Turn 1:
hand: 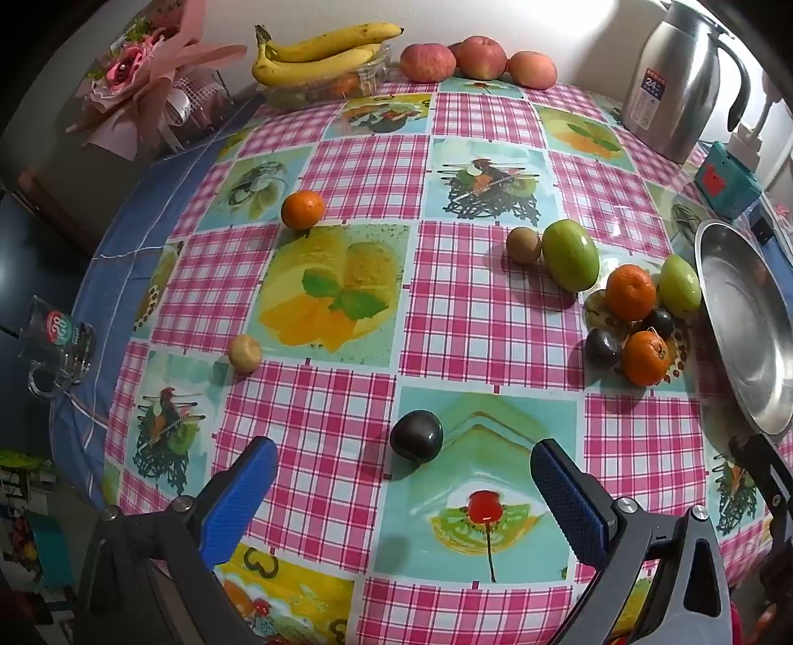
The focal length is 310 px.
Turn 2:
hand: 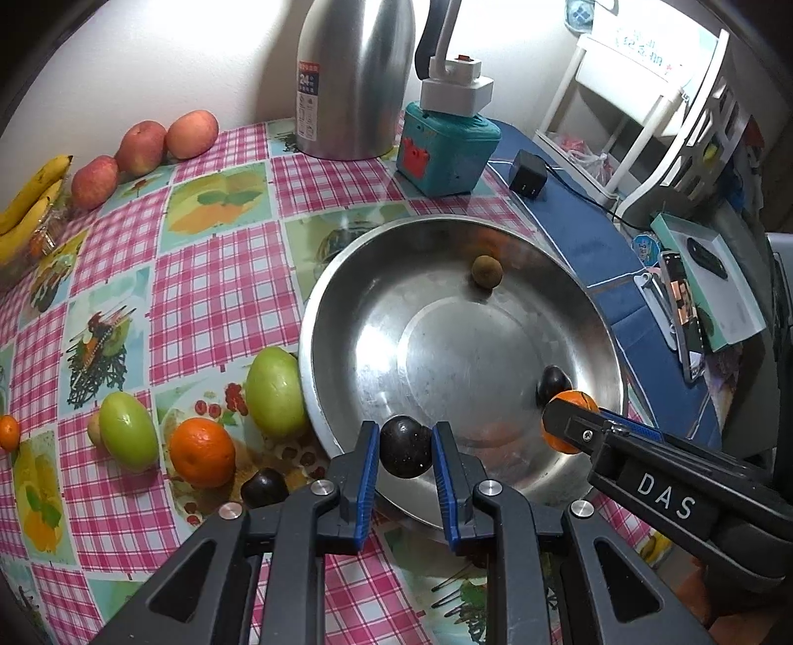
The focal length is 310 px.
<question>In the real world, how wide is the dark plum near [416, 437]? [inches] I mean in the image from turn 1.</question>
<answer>It measures about 1.1 in.</answer>
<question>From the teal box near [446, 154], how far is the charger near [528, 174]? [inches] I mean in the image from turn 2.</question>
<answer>Approximately 5.2 in.</answer>
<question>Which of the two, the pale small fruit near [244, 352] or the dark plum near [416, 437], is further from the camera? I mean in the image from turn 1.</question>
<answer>The pale small fruit.</answer>
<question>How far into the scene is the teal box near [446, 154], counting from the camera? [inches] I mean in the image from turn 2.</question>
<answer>Close to 9.2 in.</answer>
